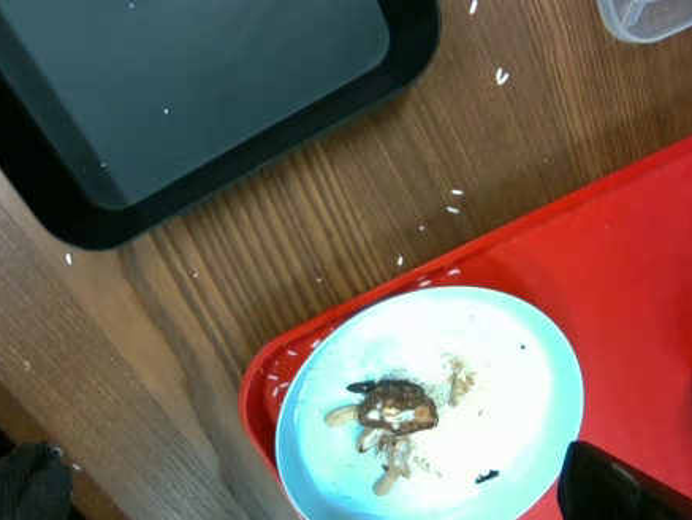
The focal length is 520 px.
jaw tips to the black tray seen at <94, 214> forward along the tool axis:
0.166 m.
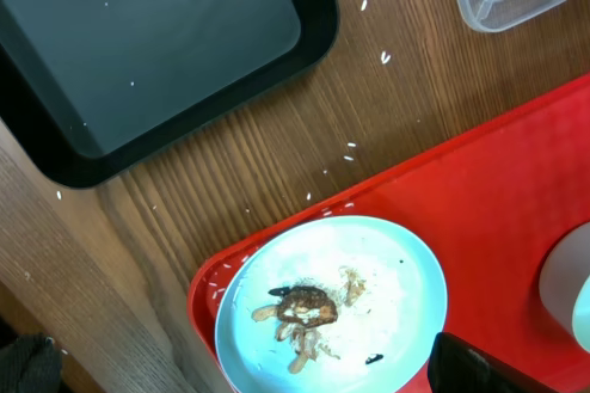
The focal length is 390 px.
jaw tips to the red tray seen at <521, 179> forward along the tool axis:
0.213 m.
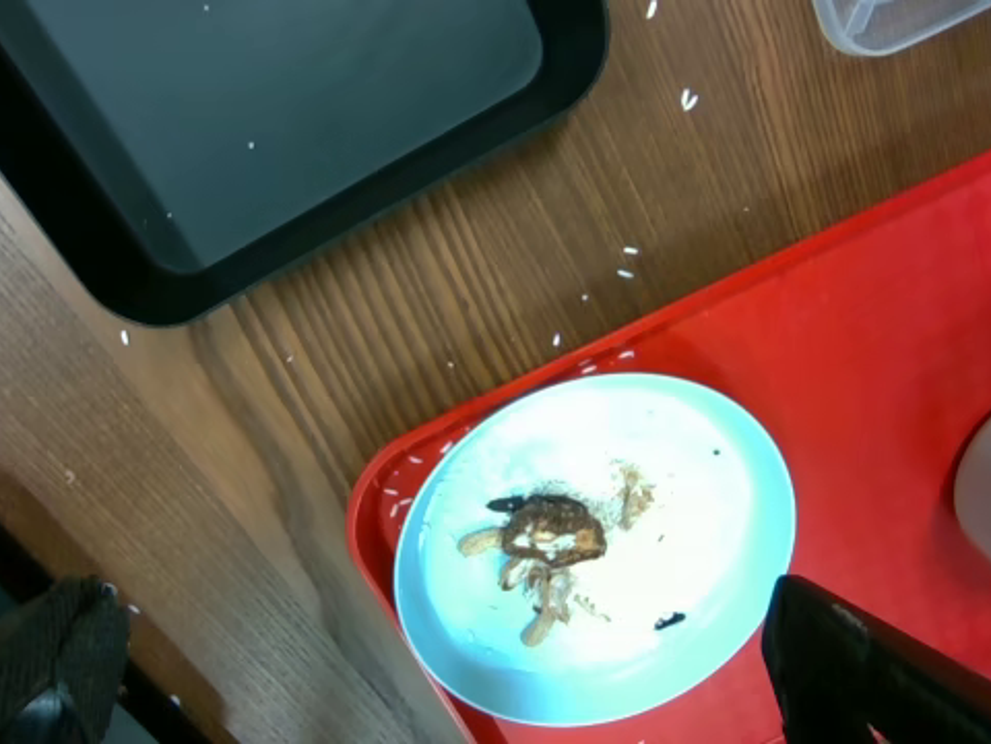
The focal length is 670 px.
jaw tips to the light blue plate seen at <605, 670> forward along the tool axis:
0.166 m.
